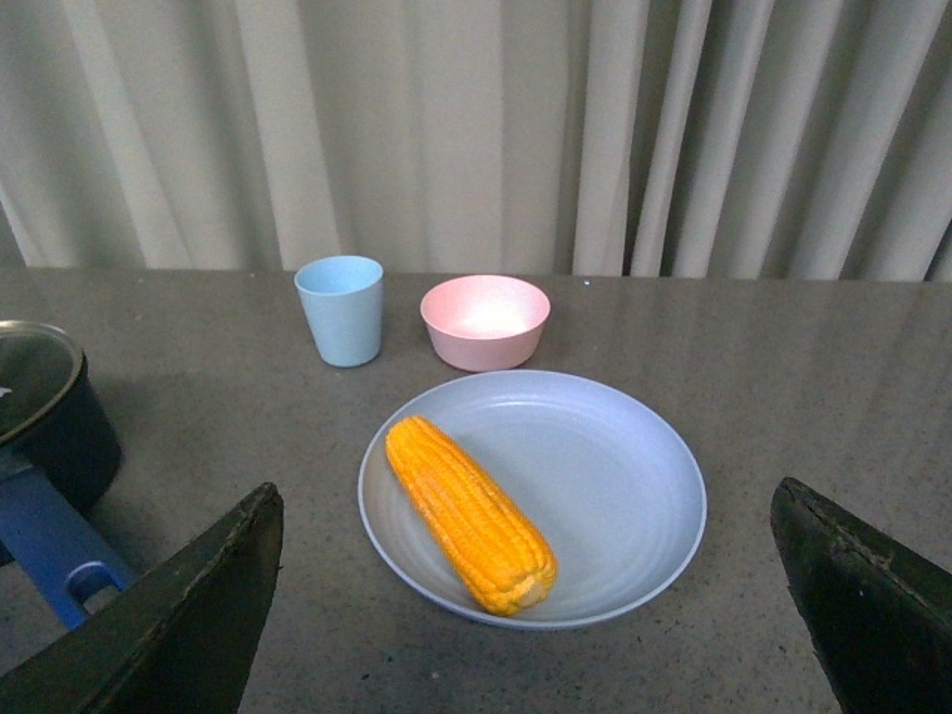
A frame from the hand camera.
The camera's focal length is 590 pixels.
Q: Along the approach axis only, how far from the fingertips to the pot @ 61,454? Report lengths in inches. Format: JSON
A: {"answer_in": 8.6}
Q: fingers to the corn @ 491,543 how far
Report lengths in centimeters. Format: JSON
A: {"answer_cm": 23.4}
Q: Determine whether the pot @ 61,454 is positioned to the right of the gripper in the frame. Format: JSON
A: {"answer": false}
